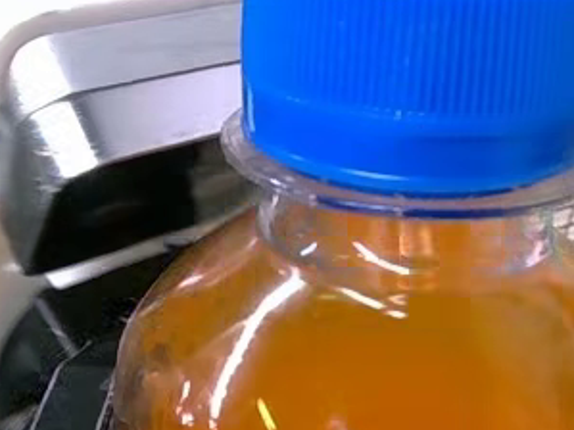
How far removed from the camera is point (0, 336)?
0.430 feet

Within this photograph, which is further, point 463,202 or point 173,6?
point 173,6

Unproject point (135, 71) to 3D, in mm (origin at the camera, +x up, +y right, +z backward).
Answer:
(16, -18, -91)

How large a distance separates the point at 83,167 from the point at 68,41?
0.057 ft

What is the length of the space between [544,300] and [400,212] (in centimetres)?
1.7

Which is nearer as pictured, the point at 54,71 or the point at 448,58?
the point at 448,58

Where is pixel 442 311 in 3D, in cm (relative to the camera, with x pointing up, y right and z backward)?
(-0.8, 1.3, -6.2)

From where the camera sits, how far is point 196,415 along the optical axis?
64 millimetres

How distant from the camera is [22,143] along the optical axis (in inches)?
3.45

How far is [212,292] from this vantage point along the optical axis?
69 millimetres

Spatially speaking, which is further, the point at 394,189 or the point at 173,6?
the point at 173,6

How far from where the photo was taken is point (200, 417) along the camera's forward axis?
6.4 cm

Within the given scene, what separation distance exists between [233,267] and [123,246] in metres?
0.034

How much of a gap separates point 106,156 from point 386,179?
0.126 feet

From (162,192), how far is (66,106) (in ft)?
0.049

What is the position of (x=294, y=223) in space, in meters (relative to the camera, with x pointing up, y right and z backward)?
(-0.001, 0.001, -0.065)

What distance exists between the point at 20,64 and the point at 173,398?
0.151ft

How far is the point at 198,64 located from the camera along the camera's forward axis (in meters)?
0.094

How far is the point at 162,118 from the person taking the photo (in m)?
0.089

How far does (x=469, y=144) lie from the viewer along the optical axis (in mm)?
56

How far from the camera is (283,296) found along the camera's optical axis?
6.5 centimetres
